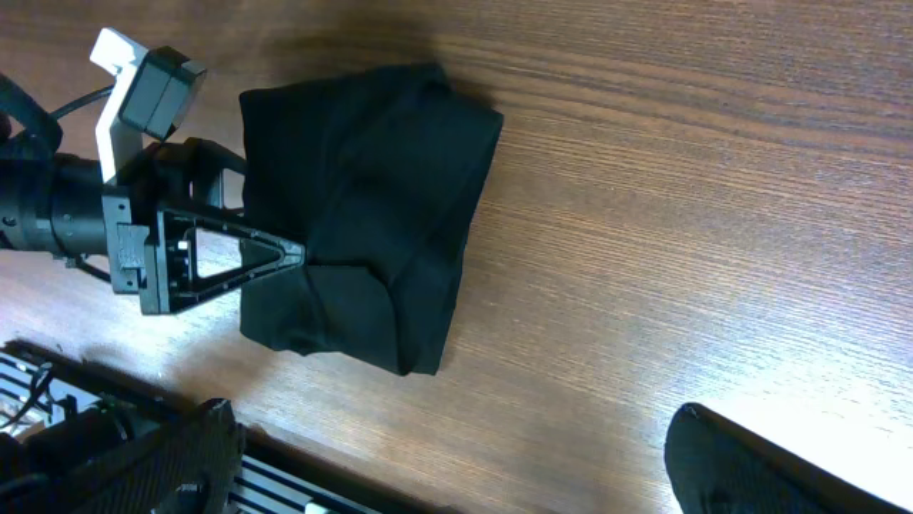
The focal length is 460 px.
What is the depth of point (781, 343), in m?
0.272
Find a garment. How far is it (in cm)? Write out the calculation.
Location: (368, 143)
Endpoints: (370, 72), (372, 363)
Span in pixels = √((372 - 370)² + (363 - 72)²) = 291 px
Physical span ≈ 19.2 cm
Depth = focal length · physical span / span in pixels = 460 · 19.2 / 291 = 30.4 cm
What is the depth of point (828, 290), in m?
0.260
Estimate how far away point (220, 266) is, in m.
0.406
